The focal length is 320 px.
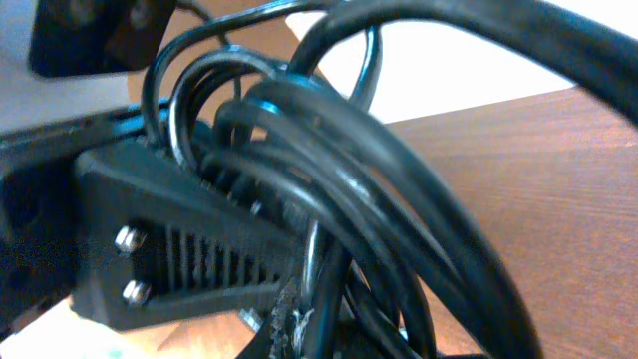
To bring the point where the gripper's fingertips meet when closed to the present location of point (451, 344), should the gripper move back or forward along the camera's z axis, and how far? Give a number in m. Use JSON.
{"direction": "forward", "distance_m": 0.221}

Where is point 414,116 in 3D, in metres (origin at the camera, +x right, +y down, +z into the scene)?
(0.243, -0.154, 0.801)

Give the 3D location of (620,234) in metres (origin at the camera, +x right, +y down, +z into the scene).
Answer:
(0.276, 0.051, 0.291)

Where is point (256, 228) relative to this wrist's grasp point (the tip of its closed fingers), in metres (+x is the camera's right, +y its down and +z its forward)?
(-0.018, -0.020, 0.002)

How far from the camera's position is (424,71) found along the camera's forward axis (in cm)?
67.7

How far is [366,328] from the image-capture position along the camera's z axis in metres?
0.080

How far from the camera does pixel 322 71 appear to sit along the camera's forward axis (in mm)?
916

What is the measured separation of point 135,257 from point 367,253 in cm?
7.0

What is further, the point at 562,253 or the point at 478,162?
the point at 478,162

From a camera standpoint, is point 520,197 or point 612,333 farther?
point 520,197

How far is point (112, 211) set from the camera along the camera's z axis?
0.091m

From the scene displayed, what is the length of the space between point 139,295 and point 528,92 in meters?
0.640

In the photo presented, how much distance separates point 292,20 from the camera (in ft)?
2.735

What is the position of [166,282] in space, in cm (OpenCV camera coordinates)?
(-4.9, 3.5, 10.7)

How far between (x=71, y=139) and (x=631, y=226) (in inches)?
16.18

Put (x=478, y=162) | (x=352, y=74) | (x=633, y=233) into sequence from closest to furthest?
1. (x=633, y=233)
2. (x=478, y=162)
3. (x=352, y=74)

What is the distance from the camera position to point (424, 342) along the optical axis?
79 millimetres

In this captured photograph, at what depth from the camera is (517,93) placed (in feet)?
1.851

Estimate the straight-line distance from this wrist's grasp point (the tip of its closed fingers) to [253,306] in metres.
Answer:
0.023

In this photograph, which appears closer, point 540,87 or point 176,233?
point 176,233

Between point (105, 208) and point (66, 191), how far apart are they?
11mm

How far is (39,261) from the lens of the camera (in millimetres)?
92

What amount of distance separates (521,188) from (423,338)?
40.4 centimetres

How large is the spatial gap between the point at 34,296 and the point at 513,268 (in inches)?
14.91

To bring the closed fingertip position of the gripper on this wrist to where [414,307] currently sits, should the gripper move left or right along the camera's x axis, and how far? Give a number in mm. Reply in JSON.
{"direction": "right", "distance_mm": 24}

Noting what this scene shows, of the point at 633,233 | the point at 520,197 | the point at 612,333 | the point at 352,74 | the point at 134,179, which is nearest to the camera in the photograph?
the point at 134,179

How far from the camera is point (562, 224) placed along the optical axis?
0.334 meters
